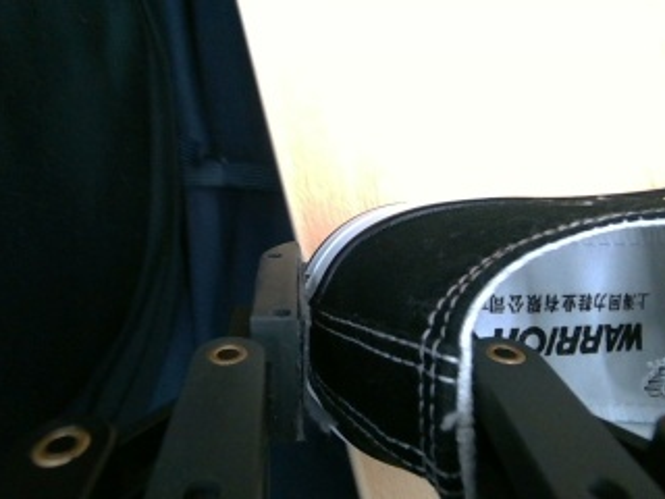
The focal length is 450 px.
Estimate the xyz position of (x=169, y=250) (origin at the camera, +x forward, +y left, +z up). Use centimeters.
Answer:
(20.6, 7.6, -0.1)

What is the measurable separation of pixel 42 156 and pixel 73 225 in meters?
0.030

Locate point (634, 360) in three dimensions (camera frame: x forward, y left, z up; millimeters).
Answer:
(149, -96, -35)

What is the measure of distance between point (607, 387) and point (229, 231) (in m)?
0.160

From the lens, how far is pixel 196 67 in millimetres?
206

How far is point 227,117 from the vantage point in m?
0.208

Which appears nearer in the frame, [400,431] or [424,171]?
[400,431]

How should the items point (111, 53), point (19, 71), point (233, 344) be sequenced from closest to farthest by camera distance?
1. point (233, 344)
2. point (19, 71)
3. point (111, 53)

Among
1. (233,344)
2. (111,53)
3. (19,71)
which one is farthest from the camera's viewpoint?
(111,53)

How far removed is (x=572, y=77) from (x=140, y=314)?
0.683 feet

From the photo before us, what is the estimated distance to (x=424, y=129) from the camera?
6.89 inches

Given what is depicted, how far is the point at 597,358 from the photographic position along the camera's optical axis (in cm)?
14.9

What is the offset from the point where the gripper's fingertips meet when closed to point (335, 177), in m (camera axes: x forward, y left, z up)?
(0.055, 0.000, 0.033)

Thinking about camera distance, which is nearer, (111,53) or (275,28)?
(275,28)

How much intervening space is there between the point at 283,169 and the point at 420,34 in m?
0.079

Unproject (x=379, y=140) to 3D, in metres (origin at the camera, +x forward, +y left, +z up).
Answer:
(0.172, -0.017, 0.041)

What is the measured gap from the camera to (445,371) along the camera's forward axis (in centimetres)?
6.9

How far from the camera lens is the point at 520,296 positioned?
0.143 metres

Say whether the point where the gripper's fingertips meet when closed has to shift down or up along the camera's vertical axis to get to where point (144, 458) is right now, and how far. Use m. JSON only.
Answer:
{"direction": "down", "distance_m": 0.025}

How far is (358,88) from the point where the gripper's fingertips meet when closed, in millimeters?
93

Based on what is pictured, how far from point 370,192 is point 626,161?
0.100 m

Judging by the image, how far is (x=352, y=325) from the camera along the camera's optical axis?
0.301 feet

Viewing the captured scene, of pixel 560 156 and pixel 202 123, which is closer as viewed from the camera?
pixel 560 156

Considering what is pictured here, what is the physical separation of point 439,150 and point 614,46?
87mm

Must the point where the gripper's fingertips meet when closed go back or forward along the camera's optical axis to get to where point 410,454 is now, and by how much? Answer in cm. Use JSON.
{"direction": "back", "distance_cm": 3.5}

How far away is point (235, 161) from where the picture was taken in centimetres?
20.9

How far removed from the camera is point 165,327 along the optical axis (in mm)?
207
